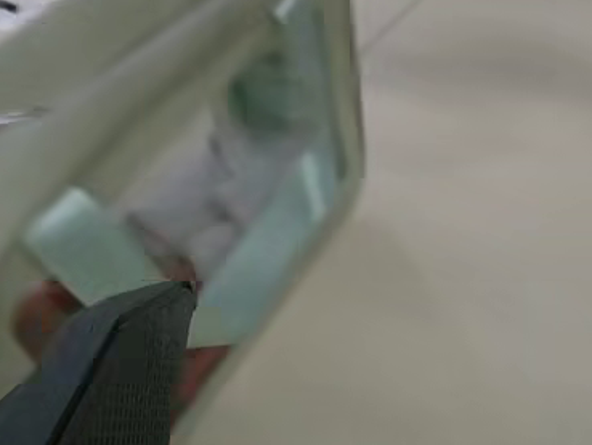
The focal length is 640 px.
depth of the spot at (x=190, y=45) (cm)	22.8
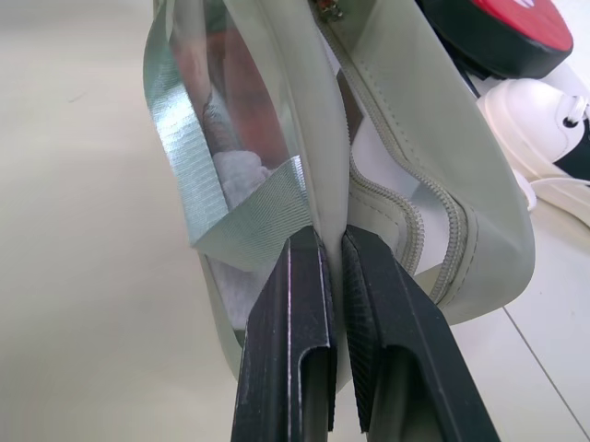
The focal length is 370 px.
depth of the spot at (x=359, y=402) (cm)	7.0
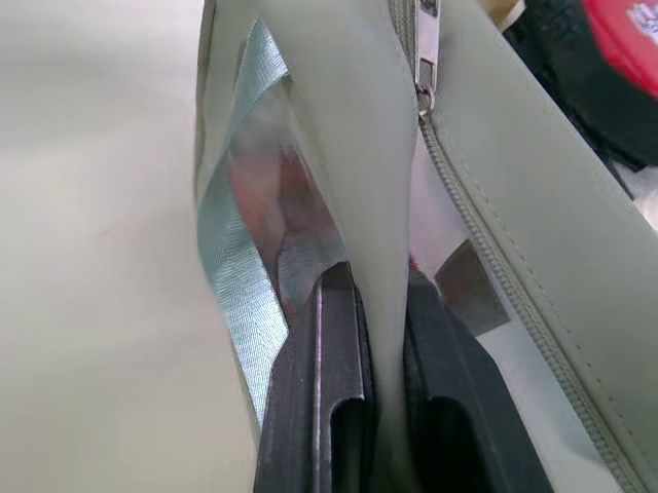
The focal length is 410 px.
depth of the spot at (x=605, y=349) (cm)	7.5
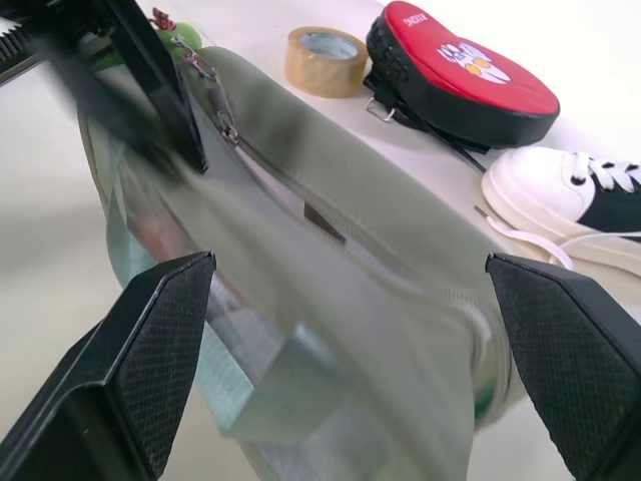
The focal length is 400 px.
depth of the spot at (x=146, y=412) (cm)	6.4
